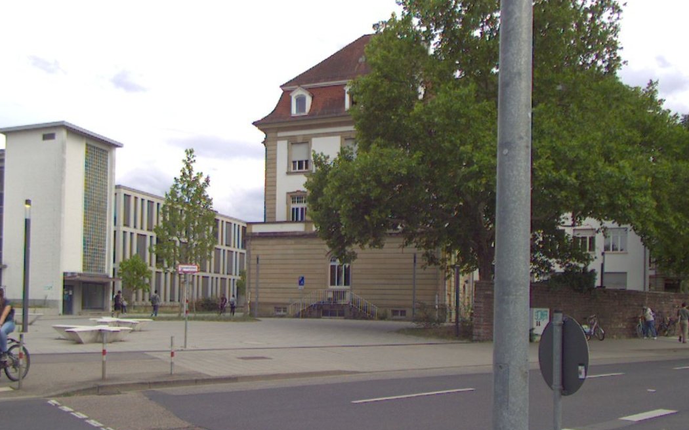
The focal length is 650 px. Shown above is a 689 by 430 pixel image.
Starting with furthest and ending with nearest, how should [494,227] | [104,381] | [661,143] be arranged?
[661,143]
[104,381]
[494,227]

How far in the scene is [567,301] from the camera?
30200 millimetres

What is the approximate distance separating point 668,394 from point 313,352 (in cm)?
819

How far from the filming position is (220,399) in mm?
9388

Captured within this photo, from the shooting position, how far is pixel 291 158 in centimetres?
5722

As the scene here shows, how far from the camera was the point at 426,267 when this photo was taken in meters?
44.4

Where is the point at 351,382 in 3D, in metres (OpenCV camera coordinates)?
(0.12, 2.96, 11.70)

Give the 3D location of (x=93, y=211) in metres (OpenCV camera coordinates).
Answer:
(-19.00, -0.33, 47.39)

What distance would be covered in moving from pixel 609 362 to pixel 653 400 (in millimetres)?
7350

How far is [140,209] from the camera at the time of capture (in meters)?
71.2

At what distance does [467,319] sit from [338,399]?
71.5 feet

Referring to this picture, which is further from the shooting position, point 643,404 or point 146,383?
point 146,383

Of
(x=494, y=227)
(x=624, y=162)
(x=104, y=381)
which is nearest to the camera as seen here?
(x=494, y=227)

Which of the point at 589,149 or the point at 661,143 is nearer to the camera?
the point at 589,149

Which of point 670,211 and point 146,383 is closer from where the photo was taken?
point 146,383

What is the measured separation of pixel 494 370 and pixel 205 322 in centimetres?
2130

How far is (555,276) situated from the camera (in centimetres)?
2937

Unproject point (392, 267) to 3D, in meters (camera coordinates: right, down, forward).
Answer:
(3.23, 3.48, 45.02)

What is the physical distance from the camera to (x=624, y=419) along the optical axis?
27.4ft

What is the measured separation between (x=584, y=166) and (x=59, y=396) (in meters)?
20.2

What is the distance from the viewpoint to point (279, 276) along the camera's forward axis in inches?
1864

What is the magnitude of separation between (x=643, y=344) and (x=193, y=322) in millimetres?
16575

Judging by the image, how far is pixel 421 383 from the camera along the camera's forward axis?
1177 cm
